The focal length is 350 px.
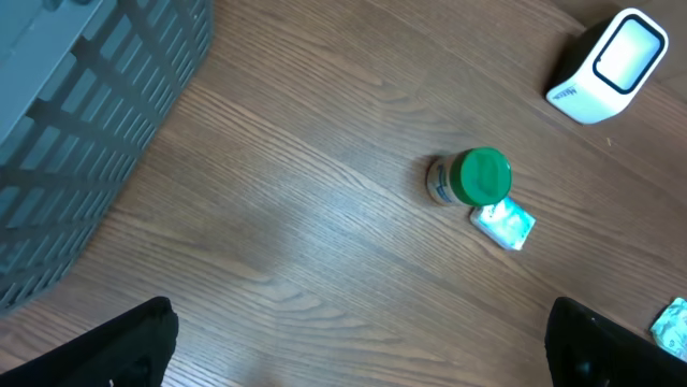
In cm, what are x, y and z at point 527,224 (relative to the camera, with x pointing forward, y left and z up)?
(45.8, -24.1, -3.9)

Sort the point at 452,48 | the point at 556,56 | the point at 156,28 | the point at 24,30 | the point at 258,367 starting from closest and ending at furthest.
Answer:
the point at 24,30, the point at 156,28, the point at 258,367, the point at 452,48, the point at 556,56

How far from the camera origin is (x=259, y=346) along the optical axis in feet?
1.320

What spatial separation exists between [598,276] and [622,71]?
29.1 cm

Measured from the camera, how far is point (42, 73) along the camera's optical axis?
0.156 meters

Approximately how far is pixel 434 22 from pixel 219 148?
330 mm

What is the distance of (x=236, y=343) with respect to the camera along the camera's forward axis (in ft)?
1.302

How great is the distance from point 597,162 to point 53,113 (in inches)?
24.98

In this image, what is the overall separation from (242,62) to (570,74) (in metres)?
0.429

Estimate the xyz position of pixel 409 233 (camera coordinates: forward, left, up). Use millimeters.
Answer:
(450, -83, -50)

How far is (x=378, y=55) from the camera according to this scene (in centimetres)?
45.2

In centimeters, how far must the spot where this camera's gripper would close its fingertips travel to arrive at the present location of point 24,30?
19.3

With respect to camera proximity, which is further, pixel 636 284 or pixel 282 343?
pixel 636 284

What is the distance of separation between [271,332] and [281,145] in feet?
0.722

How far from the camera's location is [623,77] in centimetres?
45.3

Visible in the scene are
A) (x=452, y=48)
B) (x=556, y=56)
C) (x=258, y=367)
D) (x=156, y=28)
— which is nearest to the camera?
(x=156, y=28)

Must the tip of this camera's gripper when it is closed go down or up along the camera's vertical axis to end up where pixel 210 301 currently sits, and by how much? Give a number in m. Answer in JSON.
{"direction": "down", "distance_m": 0.087}

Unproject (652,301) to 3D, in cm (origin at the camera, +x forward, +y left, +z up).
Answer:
(53.5, -47.6, -16.6)

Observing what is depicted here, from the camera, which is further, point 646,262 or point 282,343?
point 646,262

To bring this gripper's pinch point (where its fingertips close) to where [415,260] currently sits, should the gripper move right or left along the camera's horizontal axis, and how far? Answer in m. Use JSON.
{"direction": "right", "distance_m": 0.092}

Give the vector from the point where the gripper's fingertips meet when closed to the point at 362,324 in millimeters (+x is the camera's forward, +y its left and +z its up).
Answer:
(336, -22, -126)

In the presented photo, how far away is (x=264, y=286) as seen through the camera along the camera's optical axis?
40.7 centimetres

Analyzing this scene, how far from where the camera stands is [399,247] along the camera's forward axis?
0.446 metres

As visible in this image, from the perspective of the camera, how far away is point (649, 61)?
0.450m

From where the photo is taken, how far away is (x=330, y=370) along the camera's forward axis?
41.9 cm

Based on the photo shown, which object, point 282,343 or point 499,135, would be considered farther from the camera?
point 499,135

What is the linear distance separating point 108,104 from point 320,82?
10.03 inches
